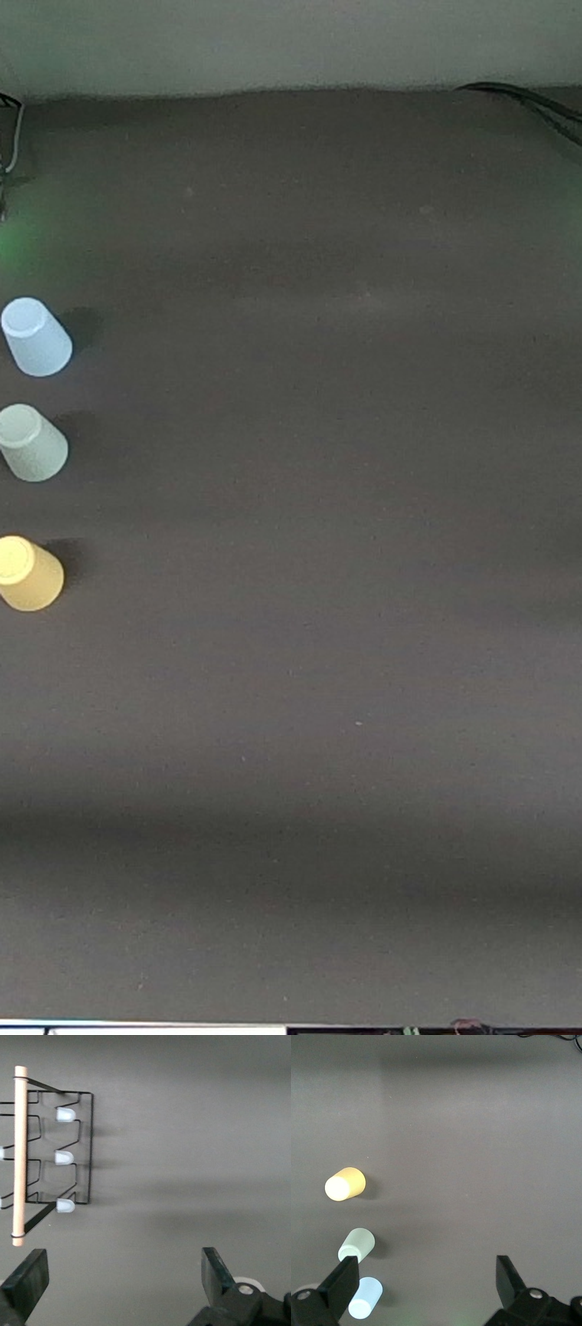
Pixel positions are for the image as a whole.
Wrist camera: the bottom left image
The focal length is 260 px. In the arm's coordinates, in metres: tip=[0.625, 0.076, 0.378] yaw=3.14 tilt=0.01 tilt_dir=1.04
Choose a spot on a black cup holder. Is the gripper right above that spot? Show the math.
Black cup holder: at (83, 1146)
Spot straight below the gripper: (138, 1177)
Error right in the picture: about -0.111 m
Error up in the picture: about 0.067 m
Picture right, in the arm's axes = (cos(yaw), sin(yaw)) = (cos(3.14), sin(3.14)) = (-1.000, 0.002)
Picture up, in the arm's axes = (-sin(yaw), cos(yaw)) = (-0.002, -1.000)
Move = error right * picture right + error up * picture up = -0.111 * (-1.000, 0.002) + 0.067 * (-0.002, -1.000) = (0.111, -0.067) m
Target = tip + move = (0.625, 0.076) + (0.111, -0.067) = (0.736, 0.009) m
Distance to move = sqrt(0.111^2 + (-0.067)^2) = 0.130 m
Lined up (within 0.02 m)? 0.130 >= 0.02, so no
